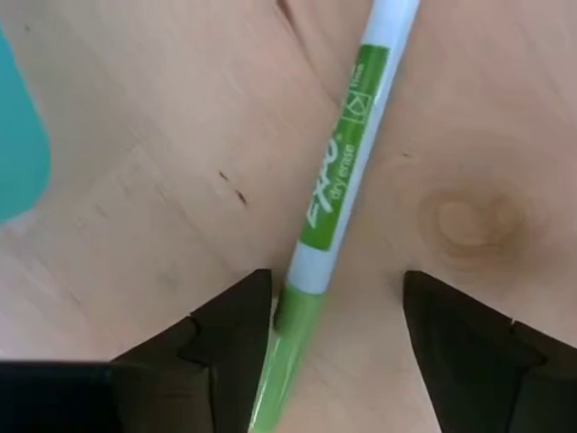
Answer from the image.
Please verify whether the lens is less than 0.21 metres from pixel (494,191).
Yes

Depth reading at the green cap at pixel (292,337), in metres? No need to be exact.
~0.10 metres

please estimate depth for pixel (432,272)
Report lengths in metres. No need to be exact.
~0.10 metres

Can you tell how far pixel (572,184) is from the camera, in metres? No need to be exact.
~0.09 metres

